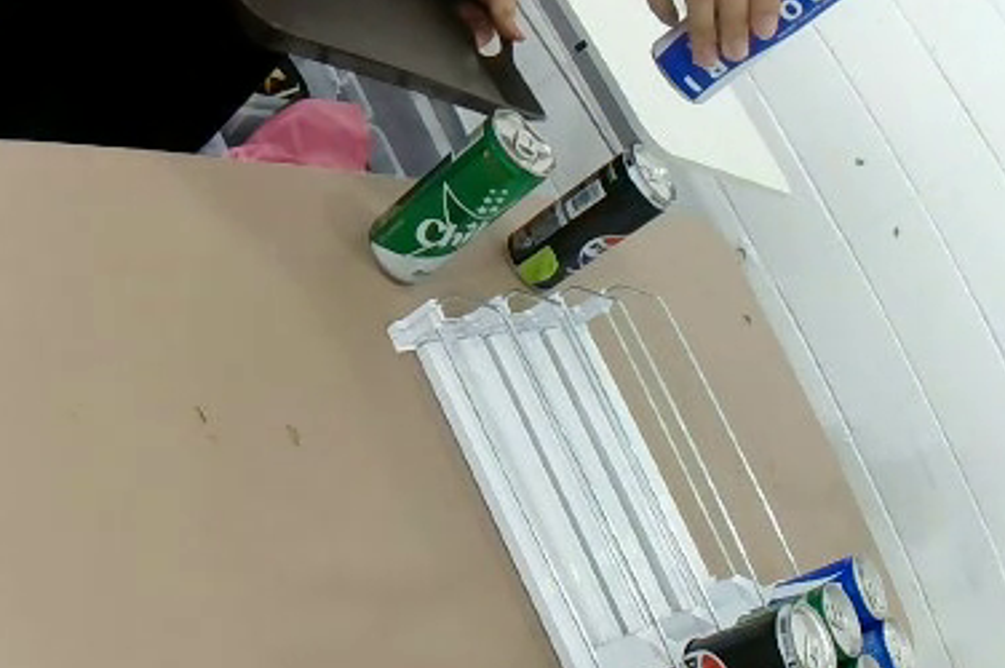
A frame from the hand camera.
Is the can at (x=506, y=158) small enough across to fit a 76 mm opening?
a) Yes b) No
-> a)
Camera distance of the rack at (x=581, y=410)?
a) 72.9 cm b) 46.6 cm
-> a)
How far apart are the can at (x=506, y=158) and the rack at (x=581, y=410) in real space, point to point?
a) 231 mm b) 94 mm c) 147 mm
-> a)
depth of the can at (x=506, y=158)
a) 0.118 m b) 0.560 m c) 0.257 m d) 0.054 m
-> b)
